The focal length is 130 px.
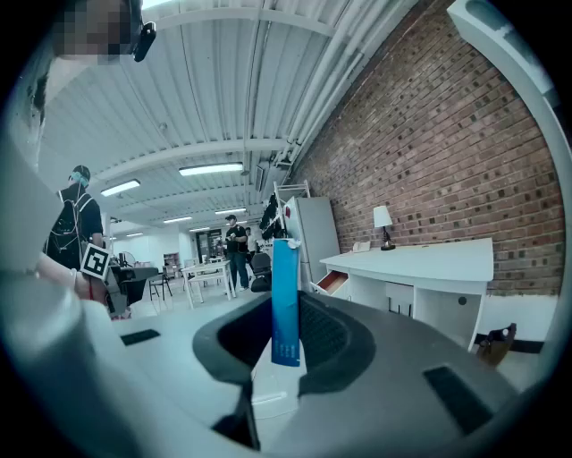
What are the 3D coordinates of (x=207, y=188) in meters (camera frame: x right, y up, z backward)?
(-2.267, 1.142, -3.542)

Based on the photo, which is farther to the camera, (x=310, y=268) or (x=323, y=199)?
(x=323, y=199)

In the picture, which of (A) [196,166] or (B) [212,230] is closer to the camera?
(A) [196,166]

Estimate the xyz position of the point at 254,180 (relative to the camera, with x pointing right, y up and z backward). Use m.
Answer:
(-0.905, 1.370, -3.744)

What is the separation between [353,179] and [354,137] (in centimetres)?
47.8

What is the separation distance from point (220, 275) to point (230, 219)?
1.21 meters

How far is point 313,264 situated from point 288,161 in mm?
2036

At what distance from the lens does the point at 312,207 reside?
1.71 m

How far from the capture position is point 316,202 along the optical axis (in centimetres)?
173.9

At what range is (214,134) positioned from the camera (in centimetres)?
183.2

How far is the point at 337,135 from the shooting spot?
4.820 feet

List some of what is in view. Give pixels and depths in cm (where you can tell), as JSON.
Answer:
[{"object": "thin flat packet", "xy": [284, 300]}, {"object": "open drawer", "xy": [331, 282], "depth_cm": 119.7}]

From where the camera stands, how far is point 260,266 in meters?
2.81

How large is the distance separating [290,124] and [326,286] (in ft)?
8.15

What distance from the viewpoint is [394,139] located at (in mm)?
832

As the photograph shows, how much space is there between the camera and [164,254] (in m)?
4.03

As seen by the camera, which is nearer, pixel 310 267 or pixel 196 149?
pixel 310 267

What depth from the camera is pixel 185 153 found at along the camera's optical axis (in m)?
1.78
